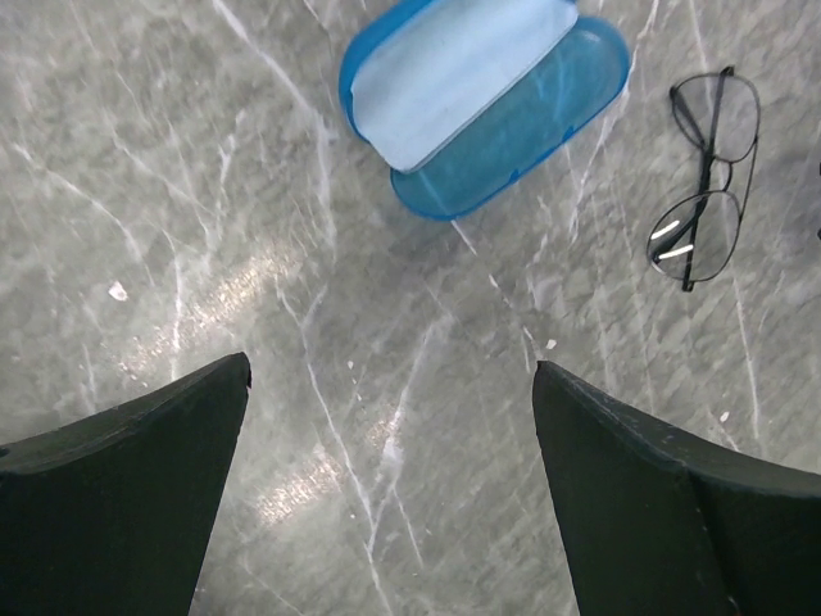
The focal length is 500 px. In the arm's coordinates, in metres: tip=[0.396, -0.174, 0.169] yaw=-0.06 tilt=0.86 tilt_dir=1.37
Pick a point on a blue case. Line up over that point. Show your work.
Blue case: pixel (566, 90)
Spot straight below the gripper: (358, 331)
Offset right in the picture ≈ 0.126 m
Offset up in the picture ≈ 0.151 m
Picture right, in the arm's axes = (cos(yaw), sin(yaw)) = (cos(-0.06), sin(-0.06)) = (0.998, -0.060)
Picture up, in the arm's axes = (-sin(yaw), cos(yaw)) = (0.060, 0.998)
Move = offset right × picture right + offset up × picture up = 0.126 × (0.998, -0.060) + 0.151 × (0.060, 0.998) = (0.135, 0.143) m
Target = tip + move = (0.396, -0.174) + (0.135, 0.143) = (0.531, -0.031) m
Length of the move = √(0.135² + 0.143²) = 0.197 m
Lined up already (within 0.02 m)? 0.197 ≥ 0.02, so no
